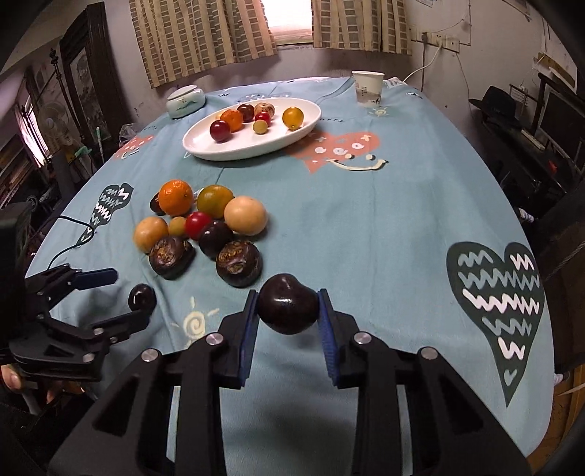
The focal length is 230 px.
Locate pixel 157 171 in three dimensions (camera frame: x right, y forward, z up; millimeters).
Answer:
(-251, 361, 129)

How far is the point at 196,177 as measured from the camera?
1.035 feet

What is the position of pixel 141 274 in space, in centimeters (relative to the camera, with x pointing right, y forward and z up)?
(-16.5, 20.9, -3.9)

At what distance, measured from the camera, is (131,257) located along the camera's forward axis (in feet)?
0.752

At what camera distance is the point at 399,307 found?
15.2cm

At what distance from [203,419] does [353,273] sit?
0.516 feet

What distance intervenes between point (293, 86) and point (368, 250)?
2.008 ft

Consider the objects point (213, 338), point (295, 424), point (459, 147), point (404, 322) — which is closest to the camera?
point (213, 338)

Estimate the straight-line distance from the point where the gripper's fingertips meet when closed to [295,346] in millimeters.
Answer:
44

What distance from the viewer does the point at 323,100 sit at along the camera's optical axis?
1.518 feet

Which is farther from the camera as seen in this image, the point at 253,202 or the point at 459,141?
the point at 459,141

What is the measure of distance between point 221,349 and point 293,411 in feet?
0.294

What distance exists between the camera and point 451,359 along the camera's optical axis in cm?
11.5

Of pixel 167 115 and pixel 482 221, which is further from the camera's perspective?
pixel 167 115

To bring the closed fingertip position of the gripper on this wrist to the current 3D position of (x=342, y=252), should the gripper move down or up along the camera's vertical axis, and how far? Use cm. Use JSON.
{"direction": "up", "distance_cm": 2.5}

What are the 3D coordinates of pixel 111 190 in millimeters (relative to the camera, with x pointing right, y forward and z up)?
(-378, 357, 104)

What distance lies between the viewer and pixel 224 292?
0.611 ft

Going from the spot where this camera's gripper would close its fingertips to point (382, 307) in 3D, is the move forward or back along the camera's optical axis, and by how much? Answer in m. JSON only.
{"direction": "forward", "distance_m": 0.025}

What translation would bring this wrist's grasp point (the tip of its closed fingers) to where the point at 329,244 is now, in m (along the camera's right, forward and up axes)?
(0.035, 0.072, 0.032)

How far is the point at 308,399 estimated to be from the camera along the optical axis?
121mm

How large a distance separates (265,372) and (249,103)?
0.509 meters

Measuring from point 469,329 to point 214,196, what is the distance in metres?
0.272

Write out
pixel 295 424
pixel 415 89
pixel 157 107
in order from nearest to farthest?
pixel 295 424 → pixel 415 89 → pixel 157 107

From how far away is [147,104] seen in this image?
1.203m

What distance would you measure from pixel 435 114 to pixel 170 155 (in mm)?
575

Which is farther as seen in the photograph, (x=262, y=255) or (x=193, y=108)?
(x=193, y=108)

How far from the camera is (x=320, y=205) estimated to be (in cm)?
23.6
